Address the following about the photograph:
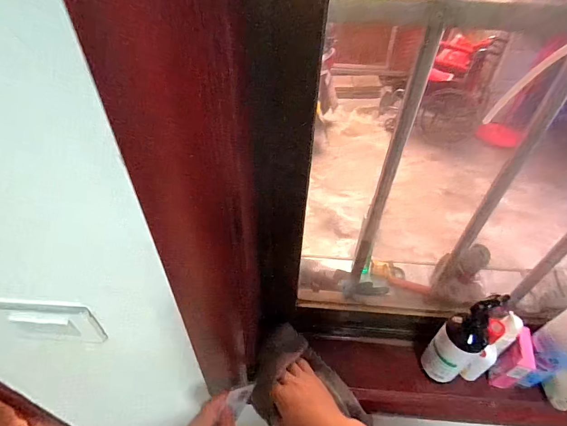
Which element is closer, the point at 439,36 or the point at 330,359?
the point at 439,36

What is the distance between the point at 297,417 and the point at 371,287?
0.927 ft

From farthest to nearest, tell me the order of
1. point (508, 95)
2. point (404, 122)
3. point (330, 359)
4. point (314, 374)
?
point (330, 359) → point (314, 374) → point (508, 95) → point (404, 122)

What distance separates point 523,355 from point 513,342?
19mm

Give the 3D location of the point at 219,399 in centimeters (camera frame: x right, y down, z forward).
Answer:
(-8.0, 23.4, 42.0)

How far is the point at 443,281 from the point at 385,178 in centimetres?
24.0

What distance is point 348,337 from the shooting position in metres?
0.627

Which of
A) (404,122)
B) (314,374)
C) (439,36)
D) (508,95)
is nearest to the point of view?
(439,36)

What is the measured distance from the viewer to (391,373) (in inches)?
23.17

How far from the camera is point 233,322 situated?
45.8cm

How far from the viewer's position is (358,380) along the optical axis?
61.9 cm

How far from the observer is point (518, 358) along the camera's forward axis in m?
0.486

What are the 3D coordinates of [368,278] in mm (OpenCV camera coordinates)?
(168, 130, 664)

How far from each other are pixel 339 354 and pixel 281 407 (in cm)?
20.0

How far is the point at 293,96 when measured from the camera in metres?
0.289

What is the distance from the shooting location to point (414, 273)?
1.388 metres

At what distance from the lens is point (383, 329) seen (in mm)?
582

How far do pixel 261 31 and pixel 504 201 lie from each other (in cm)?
265.9

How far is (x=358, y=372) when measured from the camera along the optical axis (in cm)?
61.9

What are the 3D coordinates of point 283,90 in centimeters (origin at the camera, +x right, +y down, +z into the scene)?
(0.0, -10.3, 28.2)

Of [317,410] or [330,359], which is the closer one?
[317,410]

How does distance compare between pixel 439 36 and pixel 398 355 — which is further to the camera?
pixel 398 355

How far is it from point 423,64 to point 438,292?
378 millimetres
